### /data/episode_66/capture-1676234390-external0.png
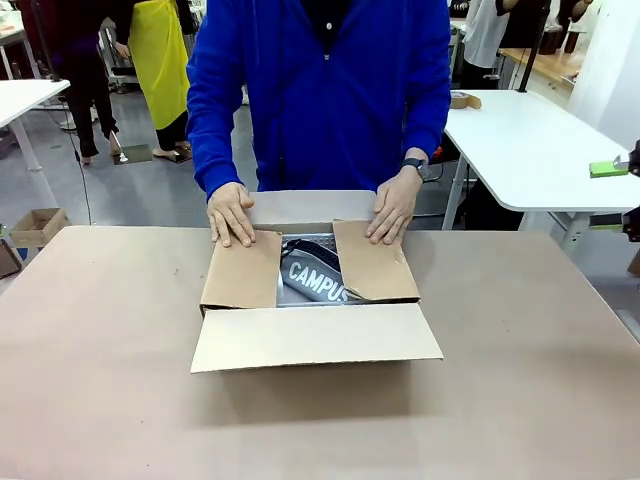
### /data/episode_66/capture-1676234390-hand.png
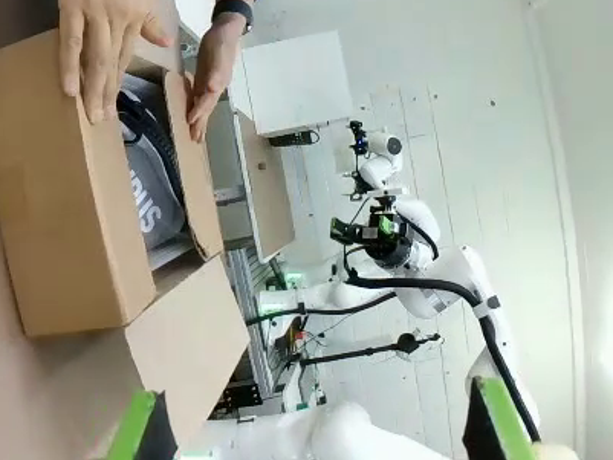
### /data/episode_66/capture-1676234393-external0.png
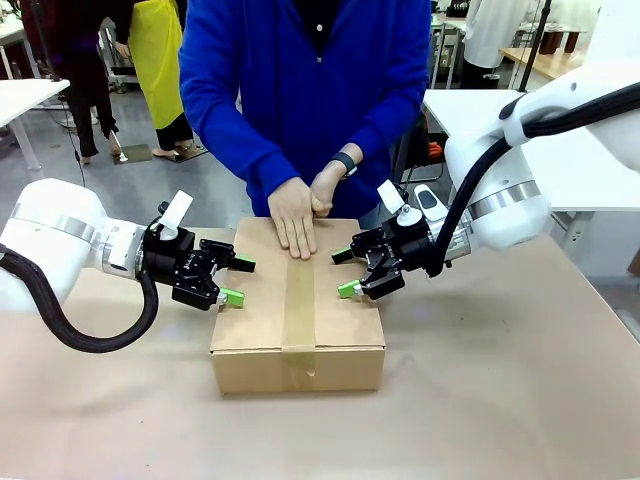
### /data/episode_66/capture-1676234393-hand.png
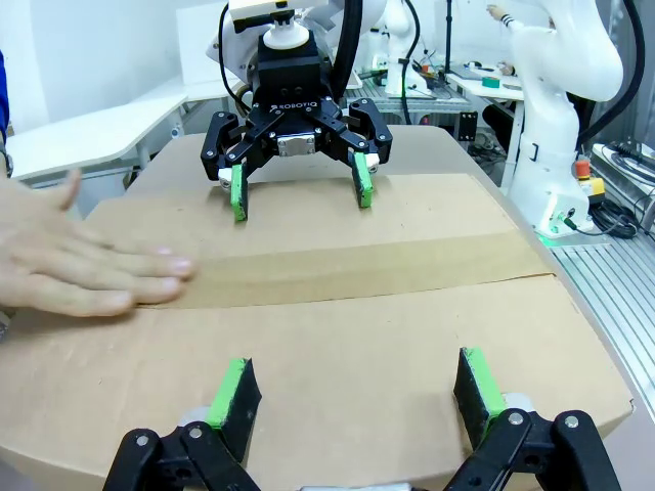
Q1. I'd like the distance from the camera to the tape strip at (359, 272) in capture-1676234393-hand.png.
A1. 22 cm

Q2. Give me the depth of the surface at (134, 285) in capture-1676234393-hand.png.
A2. 20 cm

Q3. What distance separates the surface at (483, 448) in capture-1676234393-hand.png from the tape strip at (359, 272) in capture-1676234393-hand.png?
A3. 15 cm

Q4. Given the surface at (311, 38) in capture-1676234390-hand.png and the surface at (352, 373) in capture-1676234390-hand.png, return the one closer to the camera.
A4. the surface at (311, 38) in capture-1676234390-hand.png

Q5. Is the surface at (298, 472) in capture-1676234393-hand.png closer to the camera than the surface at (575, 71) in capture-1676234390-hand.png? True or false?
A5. true

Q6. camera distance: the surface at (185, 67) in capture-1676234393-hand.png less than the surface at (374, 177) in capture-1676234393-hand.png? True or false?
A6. false

